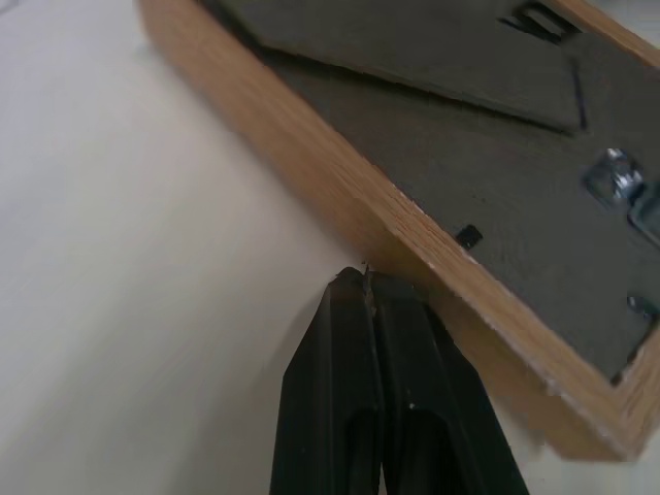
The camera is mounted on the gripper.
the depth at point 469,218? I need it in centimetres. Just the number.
9.7
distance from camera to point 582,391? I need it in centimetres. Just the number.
7.5
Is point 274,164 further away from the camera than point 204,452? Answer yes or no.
Yes
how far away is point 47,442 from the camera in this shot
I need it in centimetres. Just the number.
7.9
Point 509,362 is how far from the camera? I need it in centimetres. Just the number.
7.9
